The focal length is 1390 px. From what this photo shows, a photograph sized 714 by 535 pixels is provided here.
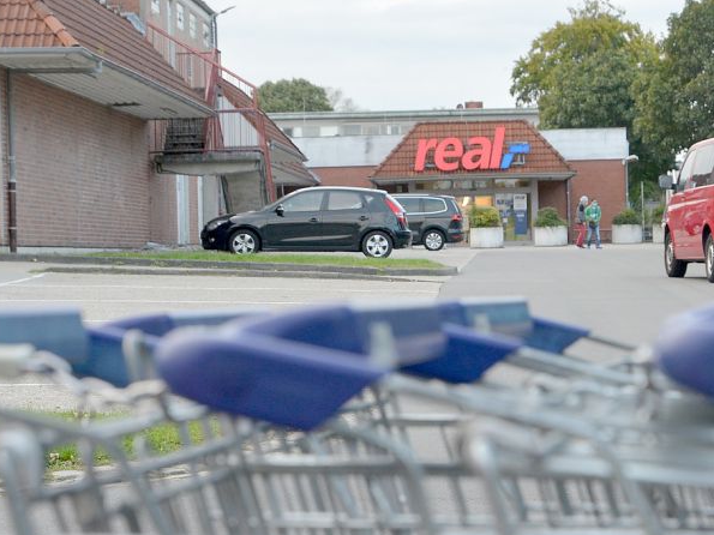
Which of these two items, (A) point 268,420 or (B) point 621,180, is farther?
(B) point 621,180

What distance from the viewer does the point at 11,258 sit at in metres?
22.8

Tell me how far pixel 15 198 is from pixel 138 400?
22423 millimetres

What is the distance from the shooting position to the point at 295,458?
201 centimetres

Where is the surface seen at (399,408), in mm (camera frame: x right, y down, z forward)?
(72, 241, 2379)

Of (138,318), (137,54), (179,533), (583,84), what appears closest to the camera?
(179,533)

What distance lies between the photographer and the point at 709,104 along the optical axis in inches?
2662

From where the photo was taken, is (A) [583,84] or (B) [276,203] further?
(A) [583,84]

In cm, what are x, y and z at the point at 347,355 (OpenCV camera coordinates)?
(-1, 11, 167)

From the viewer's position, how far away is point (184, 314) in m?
2.24

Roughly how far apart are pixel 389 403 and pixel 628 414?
27.4 inches

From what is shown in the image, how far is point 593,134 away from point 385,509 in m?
61.0

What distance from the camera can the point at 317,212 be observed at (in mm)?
29993

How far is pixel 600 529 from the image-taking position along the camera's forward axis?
1732 millimetres

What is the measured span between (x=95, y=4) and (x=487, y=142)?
106 feet

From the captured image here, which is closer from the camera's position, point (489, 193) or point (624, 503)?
point (624, 503)

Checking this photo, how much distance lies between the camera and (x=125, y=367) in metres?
2.21

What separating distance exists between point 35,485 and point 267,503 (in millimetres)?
440

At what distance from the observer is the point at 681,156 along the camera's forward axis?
91.0 ft

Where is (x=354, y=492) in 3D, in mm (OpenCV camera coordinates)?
(-4, 354, 2199)

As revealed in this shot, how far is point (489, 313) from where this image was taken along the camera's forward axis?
90.3 inches

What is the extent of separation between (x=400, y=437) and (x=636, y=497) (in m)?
0.85

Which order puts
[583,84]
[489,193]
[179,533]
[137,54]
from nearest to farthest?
[179,533]
[137,54]
[489,193]
[583,84]
